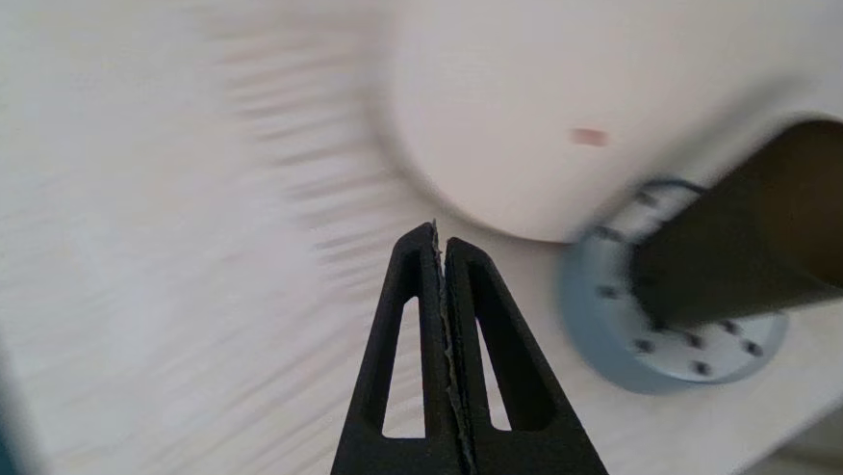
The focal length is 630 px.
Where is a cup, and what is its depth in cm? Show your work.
Position in the image: (772, 226)
Edges: (753, 154), (787, 308)
Apparent span = √((787 − 753)² + (308 − 154)²) = 158 px
True span ≈ 6.9 cm
Depth = focal length × true span / apparent span = 630 × 6.9 / 158 = 27.5 cm
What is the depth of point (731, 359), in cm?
35.6
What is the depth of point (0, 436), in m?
0.340
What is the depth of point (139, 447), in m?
0.340
